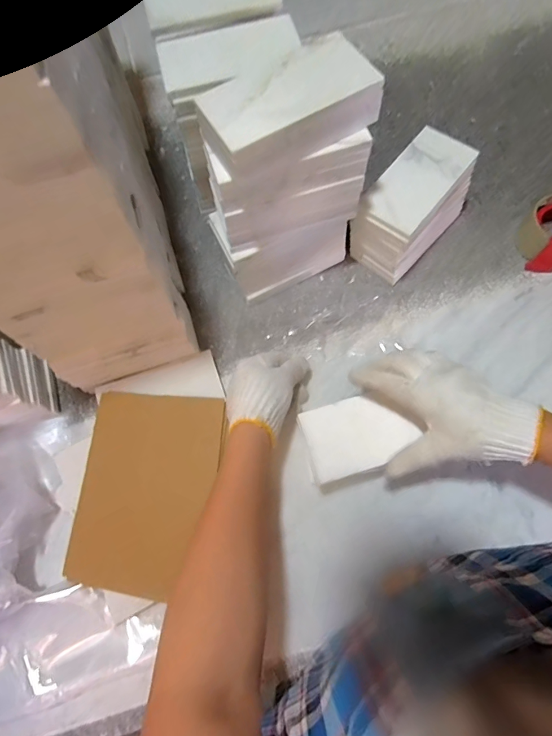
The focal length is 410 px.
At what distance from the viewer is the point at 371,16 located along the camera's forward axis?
2.397ft

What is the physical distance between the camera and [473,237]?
0.58m

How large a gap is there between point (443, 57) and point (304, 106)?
53.3 cm

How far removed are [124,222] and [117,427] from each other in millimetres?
248

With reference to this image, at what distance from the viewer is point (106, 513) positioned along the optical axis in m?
0.45

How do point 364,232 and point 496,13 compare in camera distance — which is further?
point 496,13

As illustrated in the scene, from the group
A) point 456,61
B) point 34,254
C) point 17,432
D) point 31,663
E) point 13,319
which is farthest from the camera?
point 456,61

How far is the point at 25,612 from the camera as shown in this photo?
41.3 centimetres

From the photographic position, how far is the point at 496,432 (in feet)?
1.17

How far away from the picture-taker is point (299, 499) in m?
0.46

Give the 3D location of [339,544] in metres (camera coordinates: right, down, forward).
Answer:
(0.069, 0.193, 0.444)

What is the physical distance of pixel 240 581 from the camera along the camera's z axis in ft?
0.98

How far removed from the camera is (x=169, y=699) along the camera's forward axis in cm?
24.7

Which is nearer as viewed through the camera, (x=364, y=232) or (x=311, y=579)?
(x=311, y=579)

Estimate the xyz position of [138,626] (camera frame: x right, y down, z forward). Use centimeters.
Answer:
(-14.1, 26.6, 42.0)

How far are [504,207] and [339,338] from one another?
325 mm

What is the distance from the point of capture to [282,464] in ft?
1.53

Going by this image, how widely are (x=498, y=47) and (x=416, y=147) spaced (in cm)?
39.6

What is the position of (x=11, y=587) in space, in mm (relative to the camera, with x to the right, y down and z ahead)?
(-262, 217, 403)

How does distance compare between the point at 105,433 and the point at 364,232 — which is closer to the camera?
the point at 105,433

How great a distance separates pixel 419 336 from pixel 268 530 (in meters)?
0.30

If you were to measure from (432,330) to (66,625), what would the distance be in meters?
0.53

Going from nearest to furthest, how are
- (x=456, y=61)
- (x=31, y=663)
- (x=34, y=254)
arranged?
1. (x=34, y=254)
2. (x=31, y=663)
3. (x=456, y=61)
